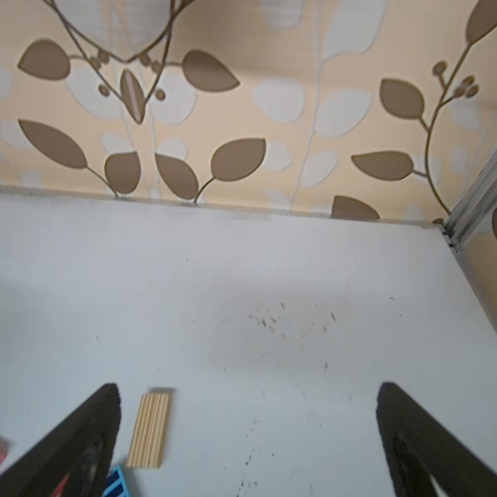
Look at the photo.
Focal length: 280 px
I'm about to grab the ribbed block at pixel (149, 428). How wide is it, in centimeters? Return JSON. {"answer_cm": 3.5}
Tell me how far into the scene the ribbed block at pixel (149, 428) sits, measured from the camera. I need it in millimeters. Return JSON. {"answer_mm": 291}
